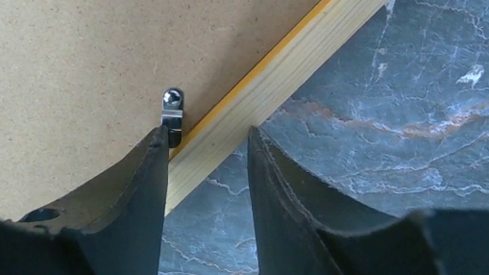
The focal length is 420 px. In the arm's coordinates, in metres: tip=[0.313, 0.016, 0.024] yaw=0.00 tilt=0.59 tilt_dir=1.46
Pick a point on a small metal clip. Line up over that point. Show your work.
Small metal clip: pixel (175, 95)
Going straight down, the gripper lands at: (206, 123)
Offset right in the picture ≈ -0.011 m
Offset up in the picture ≈ 0.010 m
Picture right, in the arm's axes = (cos(yaw), sin(yaw)) = (cos(0.00), sin(0.00)) = (1.000, 0.000)
Picture up, in the arm's axes = (-sin(yaw), cos(yaw)) = (0.000, 1.000)
Move = offset right × picture right + offset up × picture up = -0.011 × (1.000, 0.000) + 0.010 × (0.000, 1.000) = (-0.011, 0.010) m
New position = tip + move = (0.313, 0.016) + (-0.011, 0.010) = (0.302, 0.026) m
Length of the move = √((-0.011)² + 0.010²) = 0.015 m
Lined up already (within 0.02 m)? 0.015 < 0.02, so yes
